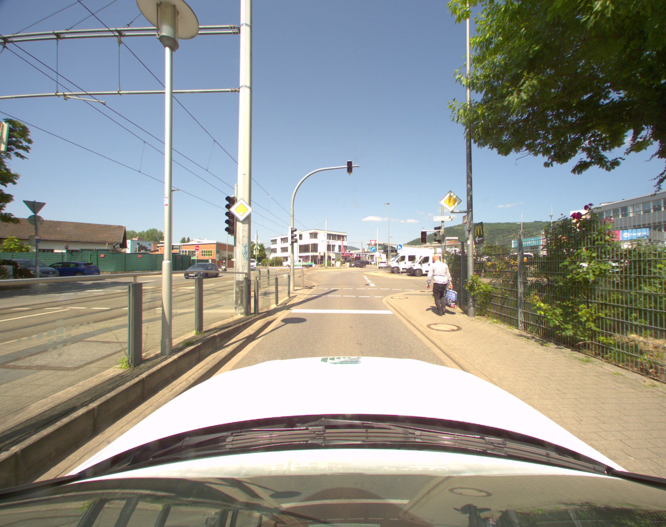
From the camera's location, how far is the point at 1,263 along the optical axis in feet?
44.9

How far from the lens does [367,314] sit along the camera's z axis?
23.4 feet

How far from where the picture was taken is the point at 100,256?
24.1m

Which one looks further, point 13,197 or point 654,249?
point 13,197

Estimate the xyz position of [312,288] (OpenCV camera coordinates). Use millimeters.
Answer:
(-1407, 1482, 14143)

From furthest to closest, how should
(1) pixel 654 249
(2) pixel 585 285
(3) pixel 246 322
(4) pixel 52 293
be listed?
(4) pixel 52 293 > (3) pixel 246 322 > (2) pixel 585 285 > (1) pixel 654 249

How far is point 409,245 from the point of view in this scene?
2530cm

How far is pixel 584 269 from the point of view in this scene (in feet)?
11.9

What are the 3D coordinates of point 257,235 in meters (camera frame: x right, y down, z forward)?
(-10.44, -3.44, 32.55)

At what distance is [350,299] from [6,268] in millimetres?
19481

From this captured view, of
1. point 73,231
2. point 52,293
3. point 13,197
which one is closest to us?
point 52,293

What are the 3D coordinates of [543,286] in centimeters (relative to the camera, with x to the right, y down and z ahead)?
(405, 48, 492)

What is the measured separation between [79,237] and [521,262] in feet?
165

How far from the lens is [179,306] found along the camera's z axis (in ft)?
24.3

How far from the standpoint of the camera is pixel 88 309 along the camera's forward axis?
6883mm

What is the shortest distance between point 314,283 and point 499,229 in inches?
437

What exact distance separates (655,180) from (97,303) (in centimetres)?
1392

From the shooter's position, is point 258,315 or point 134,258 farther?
point 134,258

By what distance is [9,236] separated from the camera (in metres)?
30.4

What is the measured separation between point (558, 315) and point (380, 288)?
10.2m

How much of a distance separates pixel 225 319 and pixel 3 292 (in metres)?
14.8

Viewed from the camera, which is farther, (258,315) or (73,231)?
(73,231)

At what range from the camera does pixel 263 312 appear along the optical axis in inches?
261
